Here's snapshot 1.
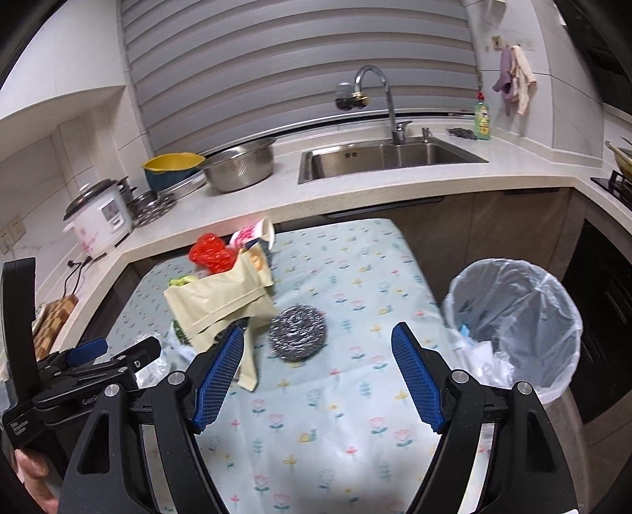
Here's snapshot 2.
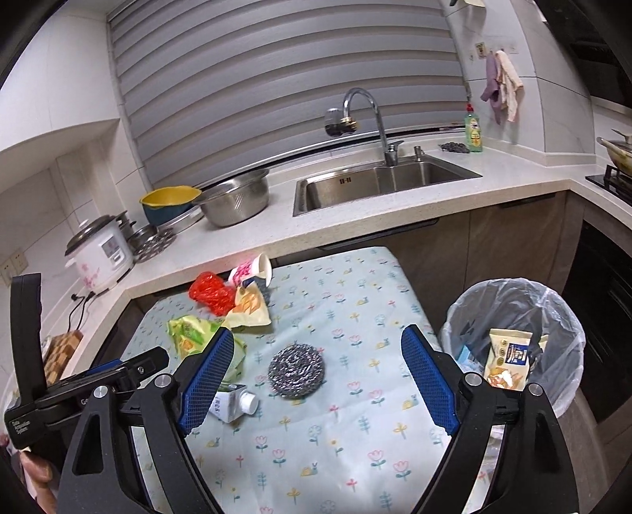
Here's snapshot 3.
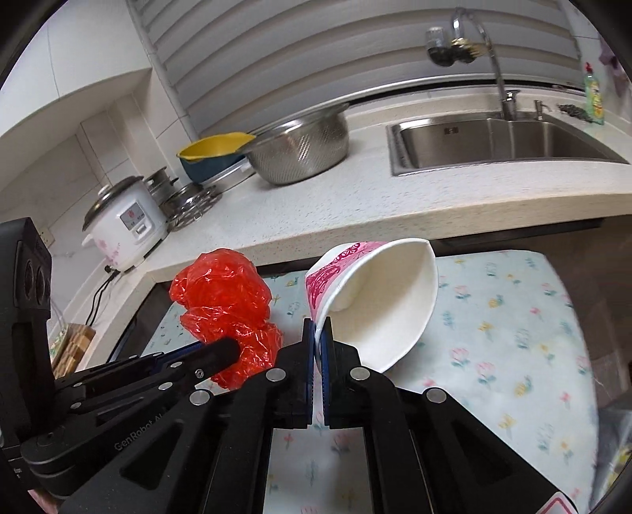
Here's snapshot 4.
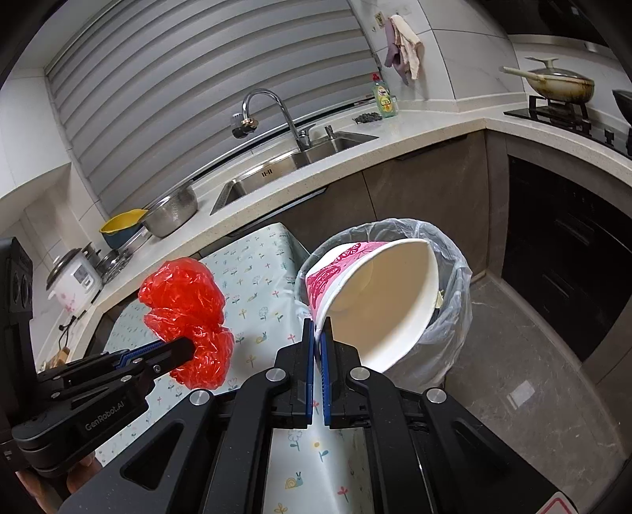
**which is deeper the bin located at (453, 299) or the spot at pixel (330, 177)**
the spot at pixel (330, 177)

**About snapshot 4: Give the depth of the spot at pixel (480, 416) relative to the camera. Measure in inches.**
24 in

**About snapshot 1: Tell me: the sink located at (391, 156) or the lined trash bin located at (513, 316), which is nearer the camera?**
the lined trash bin

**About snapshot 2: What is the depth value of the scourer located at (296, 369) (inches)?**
11 in

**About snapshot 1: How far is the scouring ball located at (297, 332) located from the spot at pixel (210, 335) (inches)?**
4 in

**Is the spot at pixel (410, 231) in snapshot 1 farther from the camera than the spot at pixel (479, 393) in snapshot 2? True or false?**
true

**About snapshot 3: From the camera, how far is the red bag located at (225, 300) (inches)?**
6 in

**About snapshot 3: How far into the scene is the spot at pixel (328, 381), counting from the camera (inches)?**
3 in

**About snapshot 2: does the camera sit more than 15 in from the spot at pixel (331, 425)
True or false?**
false

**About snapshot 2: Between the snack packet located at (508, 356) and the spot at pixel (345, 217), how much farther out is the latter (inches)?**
9 in

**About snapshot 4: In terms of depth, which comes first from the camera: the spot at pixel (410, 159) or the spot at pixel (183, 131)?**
the spot at pixel (410, 159)

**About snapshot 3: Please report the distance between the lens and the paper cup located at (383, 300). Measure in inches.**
6 in

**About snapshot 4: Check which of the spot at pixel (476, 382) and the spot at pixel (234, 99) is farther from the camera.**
the spot at pixel (234, 99)

